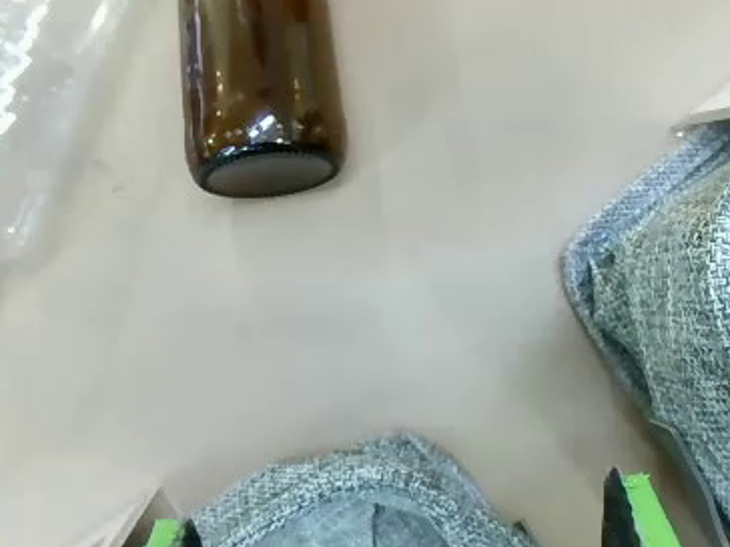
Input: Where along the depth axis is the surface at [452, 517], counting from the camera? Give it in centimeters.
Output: Looks like 17.0 cm.
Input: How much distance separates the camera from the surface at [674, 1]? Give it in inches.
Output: I'd estimate 10.1 in.
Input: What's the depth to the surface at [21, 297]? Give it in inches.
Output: The camera is 11.0 in from the surface at [21, 297].
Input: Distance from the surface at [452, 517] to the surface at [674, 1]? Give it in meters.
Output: Looks like 0.214 m.
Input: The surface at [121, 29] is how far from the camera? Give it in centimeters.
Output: Close to 29.3 cm.
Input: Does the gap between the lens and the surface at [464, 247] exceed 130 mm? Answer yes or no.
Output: Yes
